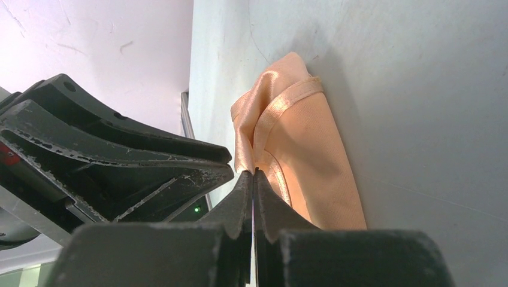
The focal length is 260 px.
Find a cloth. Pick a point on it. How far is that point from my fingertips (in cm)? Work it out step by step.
Where the fingertips would meet: at (253, 172), depth ≈ 14.9 cm
Cloth: at (288, 142), depth ≈ 12.8 cm
Forward = object depth - fingertip depth = 12.8 - 14.9 = -2.1 cm
Right of the fingertips ≈ 1.8 cm
Down from the fingertips ≈ -1.8 cm
Distance = √(forward² + right² + down²) = √((-2.1)² + 1.8² + (-1.8)²) = 3.3 cm
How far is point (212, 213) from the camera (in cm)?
8.5
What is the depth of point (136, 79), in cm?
58.9
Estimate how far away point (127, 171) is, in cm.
15.7
